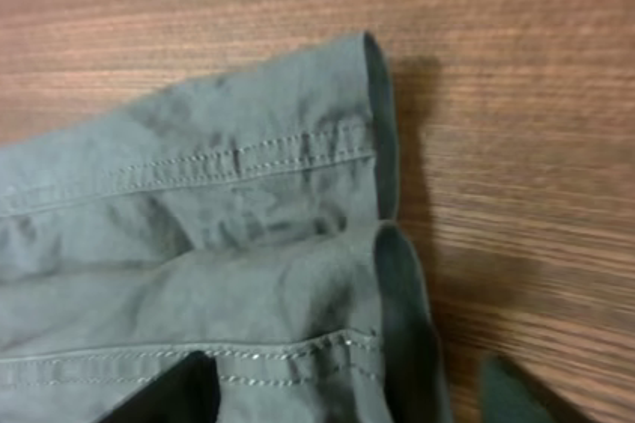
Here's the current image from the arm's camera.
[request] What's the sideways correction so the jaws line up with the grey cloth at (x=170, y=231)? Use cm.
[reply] 6.6 to the left
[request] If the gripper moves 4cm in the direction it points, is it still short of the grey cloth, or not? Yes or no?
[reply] yes
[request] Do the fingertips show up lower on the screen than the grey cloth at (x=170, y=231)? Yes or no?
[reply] yes
